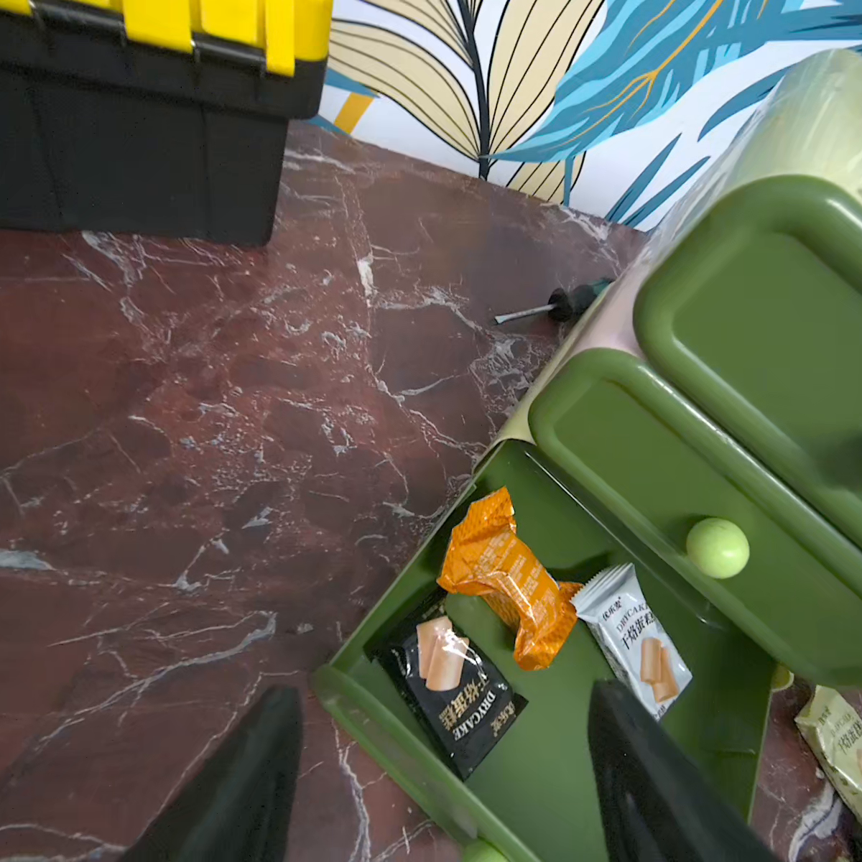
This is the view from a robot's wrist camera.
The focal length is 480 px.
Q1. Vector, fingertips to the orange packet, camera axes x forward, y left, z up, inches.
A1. [6.5, -1.0, -0.8]

